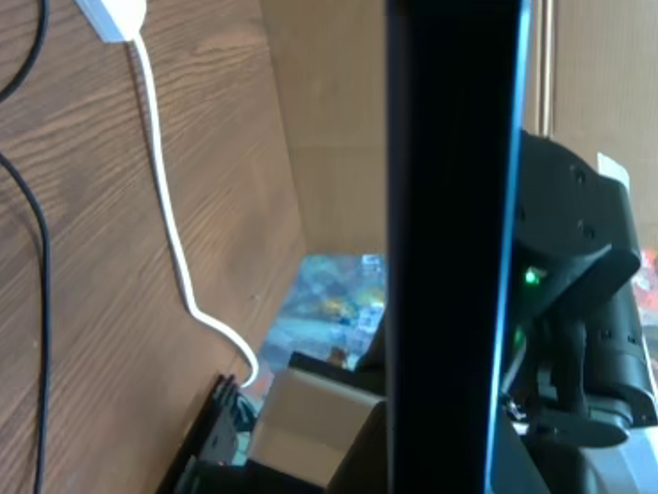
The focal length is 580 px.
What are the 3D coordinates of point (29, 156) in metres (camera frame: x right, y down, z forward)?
(-0.217, -0.068, 0.456)

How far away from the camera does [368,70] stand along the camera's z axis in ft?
3.040

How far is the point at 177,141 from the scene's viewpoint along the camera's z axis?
0.662 m

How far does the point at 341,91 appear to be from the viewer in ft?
3.140

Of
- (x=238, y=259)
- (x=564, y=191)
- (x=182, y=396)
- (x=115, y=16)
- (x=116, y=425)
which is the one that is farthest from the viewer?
(x=238, y=259)

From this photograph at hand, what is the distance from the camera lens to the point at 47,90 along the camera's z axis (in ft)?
1.554

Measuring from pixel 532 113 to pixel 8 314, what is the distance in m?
0.762

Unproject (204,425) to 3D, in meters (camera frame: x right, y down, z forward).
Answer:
(-0.137, 0.200, 0.687)

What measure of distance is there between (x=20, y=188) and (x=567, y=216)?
0.395 meters

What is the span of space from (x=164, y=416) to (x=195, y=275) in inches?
6.17

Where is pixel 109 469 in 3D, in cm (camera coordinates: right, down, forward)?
(-18.7, 19.3, 54.1)

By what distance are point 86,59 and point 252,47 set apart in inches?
15.40

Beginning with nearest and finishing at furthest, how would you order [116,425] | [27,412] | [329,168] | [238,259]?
1. [27,412]
2. [116,425]
3. [238,259]
4. [329,168]

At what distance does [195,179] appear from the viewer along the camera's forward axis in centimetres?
70.1

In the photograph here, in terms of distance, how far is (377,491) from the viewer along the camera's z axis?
0.219ft

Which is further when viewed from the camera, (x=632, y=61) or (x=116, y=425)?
(x=632, y=61)

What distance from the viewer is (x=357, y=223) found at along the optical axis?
107.8cm

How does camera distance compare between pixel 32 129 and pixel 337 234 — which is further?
pixel 337 234

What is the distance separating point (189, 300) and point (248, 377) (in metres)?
0.214

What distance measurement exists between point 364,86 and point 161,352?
21.16 inches

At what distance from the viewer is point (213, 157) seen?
0.742 m

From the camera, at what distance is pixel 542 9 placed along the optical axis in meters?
0.819
